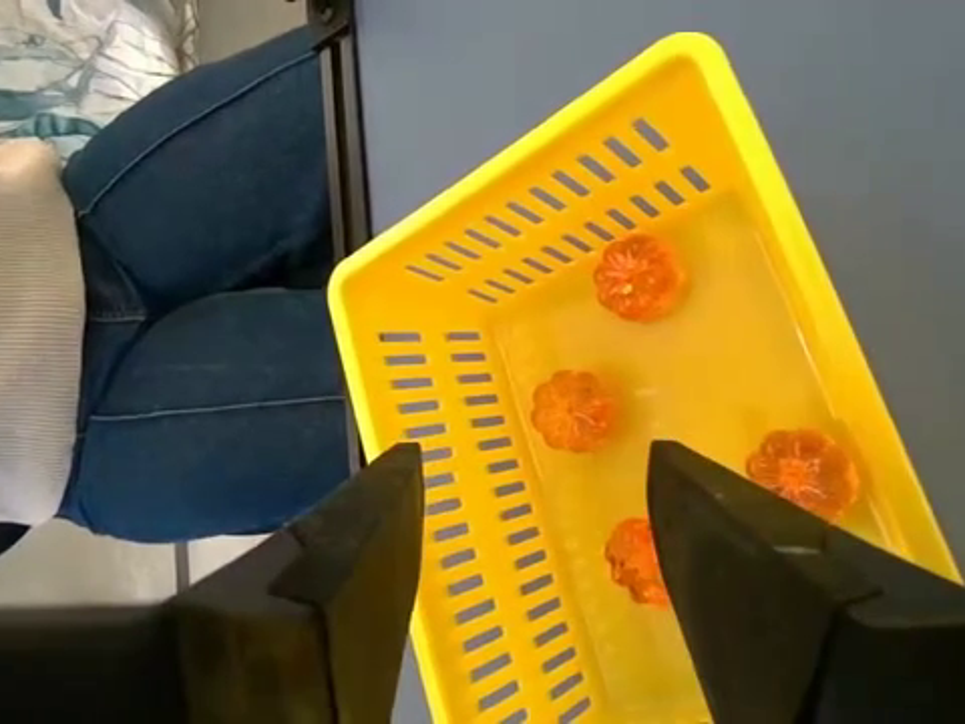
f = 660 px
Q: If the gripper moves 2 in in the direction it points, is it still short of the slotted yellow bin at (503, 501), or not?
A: yep
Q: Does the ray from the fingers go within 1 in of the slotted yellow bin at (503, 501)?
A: nope
